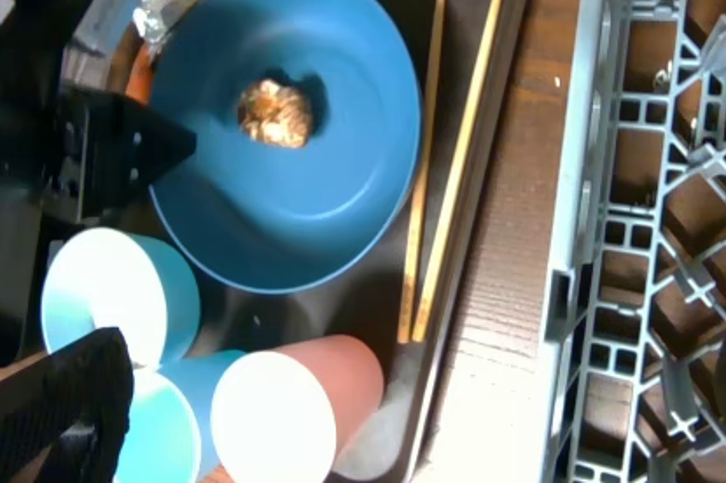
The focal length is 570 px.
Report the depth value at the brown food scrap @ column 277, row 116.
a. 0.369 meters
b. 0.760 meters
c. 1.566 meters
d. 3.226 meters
a
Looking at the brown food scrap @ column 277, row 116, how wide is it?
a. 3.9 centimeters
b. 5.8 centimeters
a
